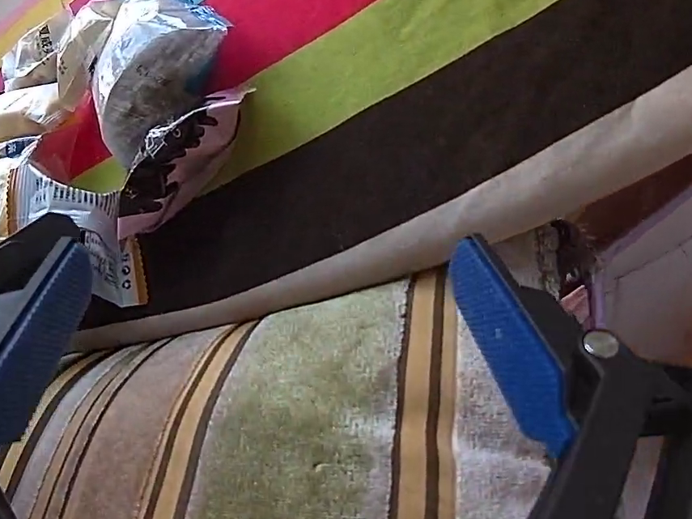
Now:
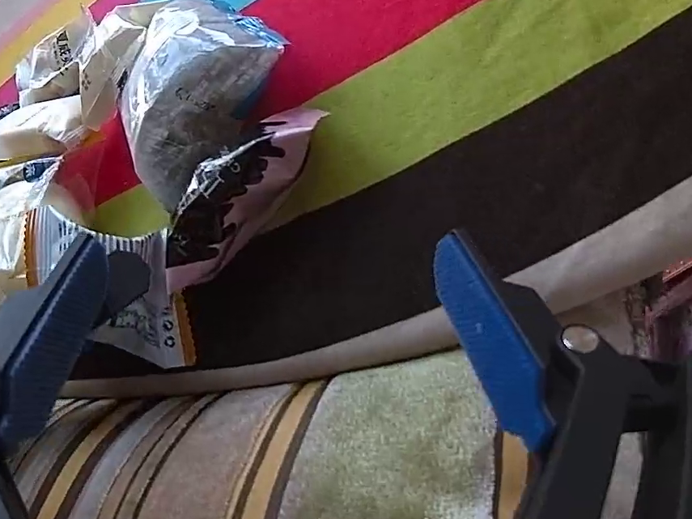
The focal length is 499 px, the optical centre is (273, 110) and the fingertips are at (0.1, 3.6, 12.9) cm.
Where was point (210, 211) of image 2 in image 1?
[155, 170]
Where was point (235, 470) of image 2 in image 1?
[175, 392]
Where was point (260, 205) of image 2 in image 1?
[197, 166]
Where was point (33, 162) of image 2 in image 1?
[14, 140]
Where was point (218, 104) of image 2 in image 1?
[173, 80]
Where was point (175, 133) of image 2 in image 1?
[136, 105]
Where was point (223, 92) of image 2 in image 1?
[177, 69]
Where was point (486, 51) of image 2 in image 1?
[403, 28]
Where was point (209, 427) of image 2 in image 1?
[158, 360]
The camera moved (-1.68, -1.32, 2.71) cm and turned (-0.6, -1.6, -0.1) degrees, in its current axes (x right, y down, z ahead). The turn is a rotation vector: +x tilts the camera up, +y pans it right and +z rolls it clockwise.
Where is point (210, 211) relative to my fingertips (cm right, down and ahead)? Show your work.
Match in image 1: (155, 170)
Lens distortion: small
Corrected for the turn = (155, 170) rotated by (0.6, 1.6, 0.1) degrees = (170, 164)
Parallax in y = 164 - 211 = -47 px
Pixels from centre = 164 - 110 = 54 px
Depth = (focal length × move down - pixels from centre × move ahead) / parallax = (499 × (-1.32) - 54 × 2.71) / (-47) = (-658.68 - 146.34) / (-47) = -805.02 / (-47) = 17.1 cm
Right of the camera = (x - centre x) × depth / focal length = (210 - 273) × 17.1 / 499 = -2.2 cm
Down from the camera = (y - centre y) × depth / focal length = (211 - 110) × 17.1 / 499 = 3.5 cm
From the fingertips = (right, down, depth) - fingertips = (-2.2, 3.5, 17.1) - (0.1, 3.6, 12.9) = (-2.3, -0.1, 4.2) cm
Between the fingers? no
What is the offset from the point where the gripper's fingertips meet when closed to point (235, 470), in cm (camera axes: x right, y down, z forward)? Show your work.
Match in image 1: (175, 392)
Lens distortion: too large to triangulate
Depth ≈ 11.4 cm
Right of the camera ≈ -1.1 cm
Down from the camera ≈ 10.2 cm
From the fingertips = (right, down, depth) - fingertips = (-1.1, 10.2, 11.4) - (0.1, 3.6, 12.9) = (-1.2, 6.6, -1.5) cm
Between the fingers? no
